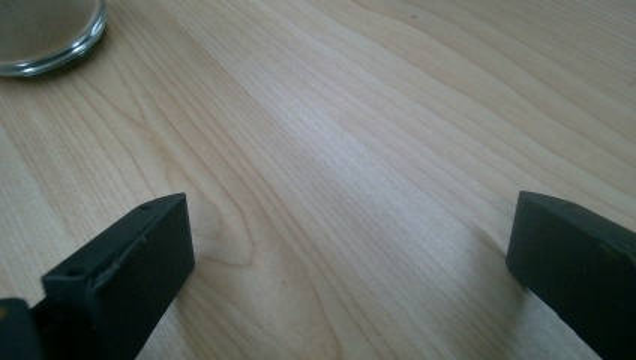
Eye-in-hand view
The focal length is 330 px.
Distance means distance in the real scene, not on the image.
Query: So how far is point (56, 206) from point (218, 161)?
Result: 68 mm
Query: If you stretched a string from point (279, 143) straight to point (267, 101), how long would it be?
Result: 26 mm
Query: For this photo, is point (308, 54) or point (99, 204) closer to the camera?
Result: point (99, 204)
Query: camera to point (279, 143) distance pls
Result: 149 mm
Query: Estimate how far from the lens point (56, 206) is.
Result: 134 mm
